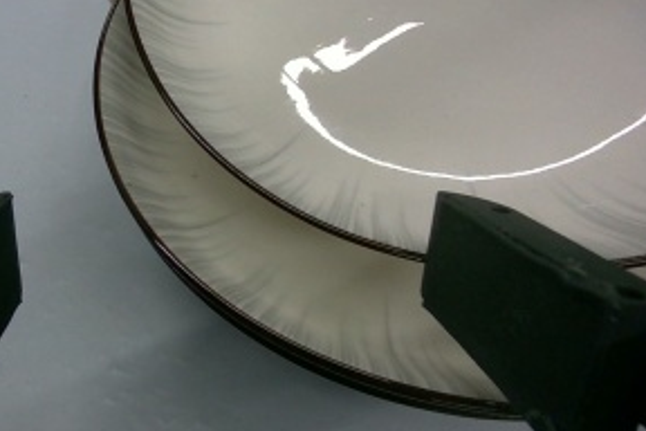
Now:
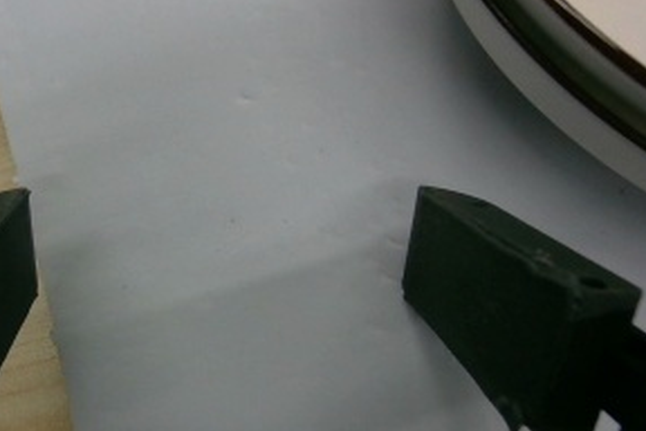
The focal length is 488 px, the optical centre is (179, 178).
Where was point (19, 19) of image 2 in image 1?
out of view
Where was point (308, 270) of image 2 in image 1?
[51, 398]
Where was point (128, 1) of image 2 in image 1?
out of view
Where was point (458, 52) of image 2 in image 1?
hidden
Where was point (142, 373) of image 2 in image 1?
out of view
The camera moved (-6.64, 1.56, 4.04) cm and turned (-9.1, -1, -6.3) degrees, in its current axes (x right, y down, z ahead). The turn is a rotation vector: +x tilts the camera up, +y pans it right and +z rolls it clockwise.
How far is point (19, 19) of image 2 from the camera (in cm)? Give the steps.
Match in image 1: out of view, so can't triangulate
Depth ≈ 13.3 cm
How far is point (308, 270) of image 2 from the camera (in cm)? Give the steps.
Match in image 1: (51, 398)
Lens distortion: small
Without the rotation = (51, 398) rotated by (9.1, 1, 6.3) degrees = (49, 296)
Disparity in x = 49 - 308 = -259 px
Pixels from centre = 49 - 179 = -130 px
Depth = (focal length × move right - pixels from centre × move ahead) / disparity = (488 × (-6.64) - (-130) × 4.04) / (-259) = (-3240.32 - (-525.2)) / (-259) = -2715.12 / (-259) = 10.5 cm
